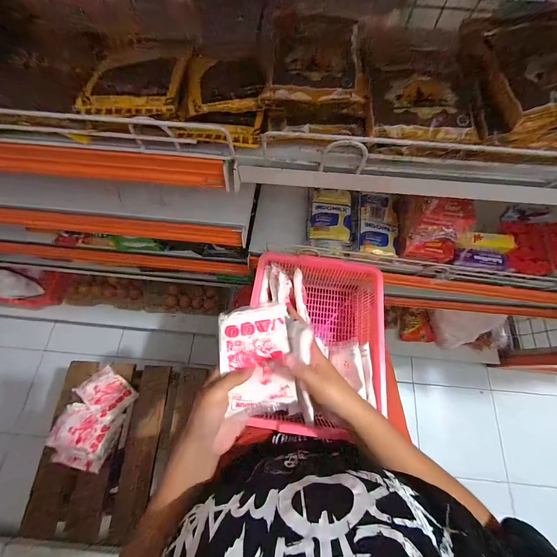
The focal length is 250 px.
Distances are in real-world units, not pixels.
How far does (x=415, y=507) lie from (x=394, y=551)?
5.5cm

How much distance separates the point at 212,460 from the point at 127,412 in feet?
1.520

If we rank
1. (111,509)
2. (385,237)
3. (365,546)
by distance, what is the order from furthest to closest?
(111,509)
(385,237)
(365,546)

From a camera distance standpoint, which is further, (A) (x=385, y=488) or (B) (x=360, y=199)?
(B) (x=360, y=199)

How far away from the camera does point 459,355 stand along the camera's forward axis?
37.17 inches

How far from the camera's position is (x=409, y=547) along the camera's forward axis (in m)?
0.197

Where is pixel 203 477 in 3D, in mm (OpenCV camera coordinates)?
(-83, 218, 279)

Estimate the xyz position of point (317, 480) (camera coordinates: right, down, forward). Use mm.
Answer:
(40, 208, 262)

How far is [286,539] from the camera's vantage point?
0.204m

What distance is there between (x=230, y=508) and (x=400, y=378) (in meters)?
1.033

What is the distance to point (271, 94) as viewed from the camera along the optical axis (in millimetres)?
238

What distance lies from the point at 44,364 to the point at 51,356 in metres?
0.035

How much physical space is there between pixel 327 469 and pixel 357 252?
13.13 inches

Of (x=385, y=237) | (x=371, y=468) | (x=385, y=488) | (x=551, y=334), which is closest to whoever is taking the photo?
(x=385, y=488)

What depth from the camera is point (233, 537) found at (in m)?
0.208

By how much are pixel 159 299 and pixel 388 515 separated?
98.4 cm

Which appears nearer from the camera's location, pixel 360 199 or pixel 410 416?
pixel 360 199

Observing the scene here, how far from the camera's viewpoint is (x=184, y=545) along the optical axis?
217 millimetres

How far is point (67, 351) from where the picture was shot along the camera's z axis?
1.095 m

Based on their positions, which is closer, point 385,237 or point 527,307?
point 385,237

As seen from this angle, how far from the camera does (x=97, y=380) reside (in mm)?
620

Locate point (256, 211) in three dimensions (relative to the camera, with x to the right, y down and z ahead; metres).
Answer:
(-0.048, -0.145, 0.555)

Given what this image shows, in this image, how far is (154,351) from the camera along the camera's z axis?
3.701ft
